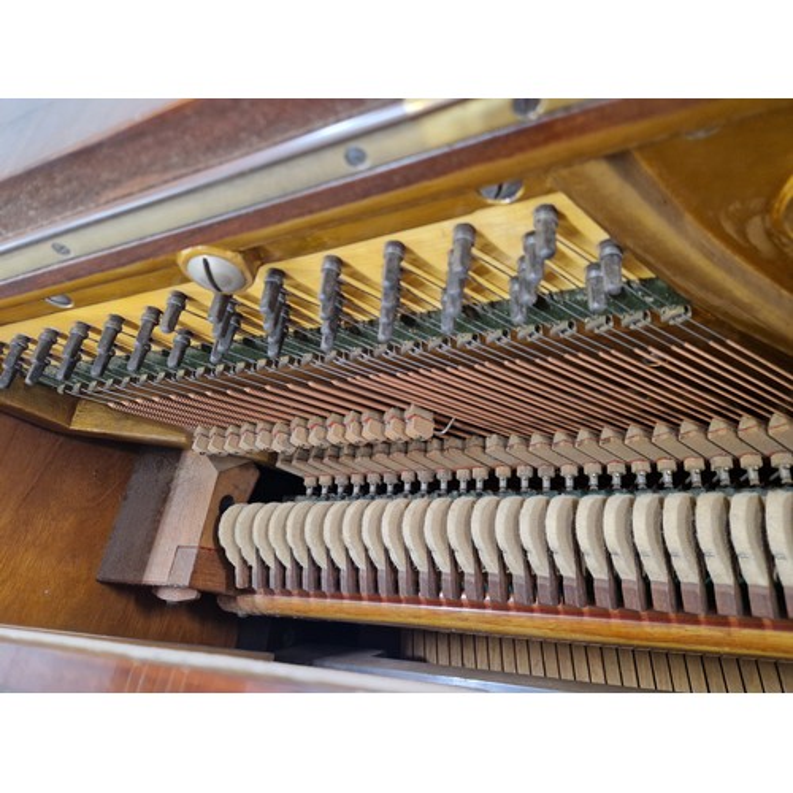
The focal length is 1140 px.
[request] What's the wooden block located at column 172, row 513's width, in inches? Digits only.
[reply] 3.1
[request] What's the depth to the wooden block located at column 172, row 513, in inches? Digits only.
[reply] 32.3
